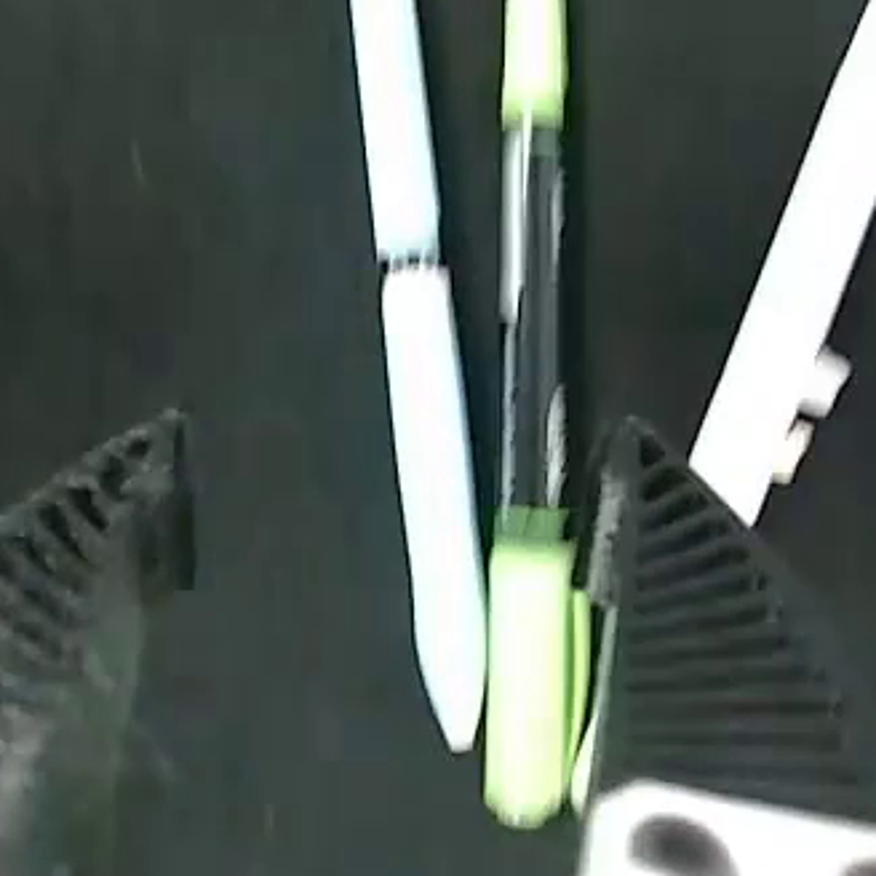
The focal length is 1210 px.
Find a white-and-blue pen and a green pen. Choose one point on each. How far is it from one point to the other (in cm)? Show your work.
White-and-blue pen: pixel (404, 319), depth: about 19.5 cm
Green pen: pixel (530, 372), depth: about 19.5 cm
Difference in the image plane: about 2.2 cm
Depth difference = 19.5 - 19.5 = 0.0 cm
Straight-line distance = sqrt(difference in the image plane^2 + depth difference^2) = sqrt(2.2^2 + 0.0^2) = 2.2 cm
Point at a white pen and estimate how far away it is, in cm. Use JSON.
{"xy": [810, 225], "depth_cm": 19.1}
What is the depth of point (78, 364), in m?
0.208
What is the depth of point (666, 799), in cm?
7.9
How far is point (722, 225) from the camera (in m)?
0.197
